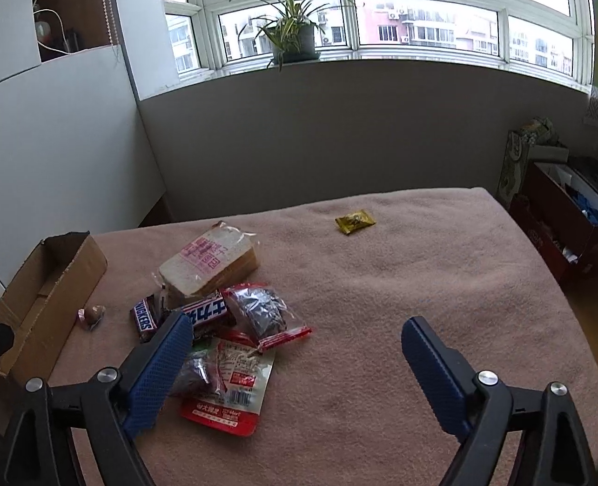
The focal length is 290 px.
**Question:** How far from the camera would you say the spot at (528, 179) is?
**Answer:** 588 mm

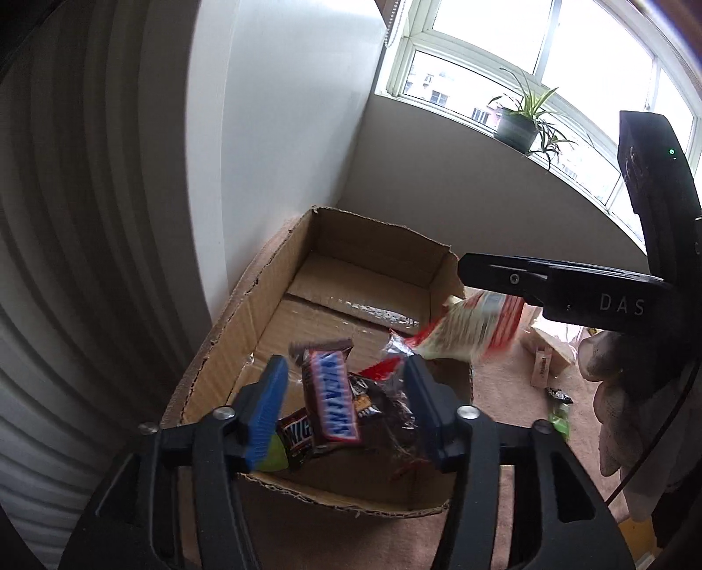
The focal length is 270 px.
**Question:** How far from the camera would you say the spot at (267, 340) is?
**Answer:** 225 mm

